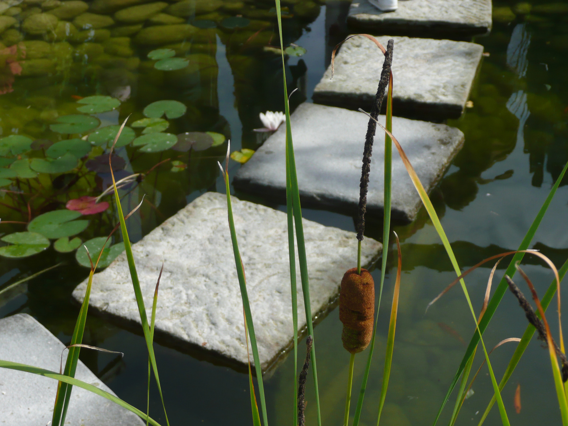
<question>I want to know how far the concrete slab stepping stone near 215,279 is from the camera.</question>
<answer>The distance from the camera to the concrete slab stepping stone near 215,279 comes out to 5.1 ft.</answer>
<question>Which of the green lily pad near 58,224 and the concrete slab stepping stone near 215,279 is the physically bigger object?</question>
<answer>Comparing the real dimensions of the green lily pad near 58,224 and the concrete slab stepping stone near 215,279, the bigger is the concrete slab stepping stone.</answer>
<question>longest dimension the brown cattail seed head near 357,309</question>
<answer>The span of the brown cattail seed head near 357,309 along its longest direction is 0.4 ft.</answer>
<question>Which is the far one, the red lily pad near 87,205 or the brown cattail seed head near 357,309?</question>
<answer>Given the red lily pad near 87,205 and the brown cattail seed head near 357,309, the farther one from the lens is the red lily pad.</answer>
